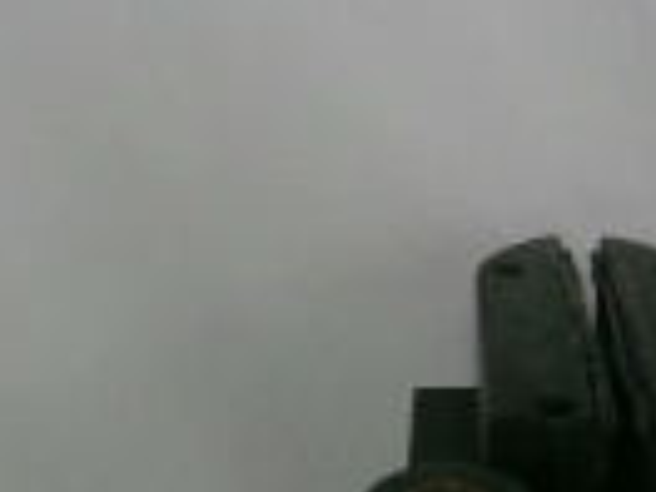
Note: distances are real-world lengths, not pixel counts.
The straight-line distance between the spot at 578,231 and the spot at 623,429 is 0.04 m.
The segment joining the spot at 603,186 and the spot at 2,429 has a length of 0.07 m.
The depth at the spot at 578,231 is 0.11 m.
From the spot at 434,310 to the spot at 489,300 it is 0.03 m.
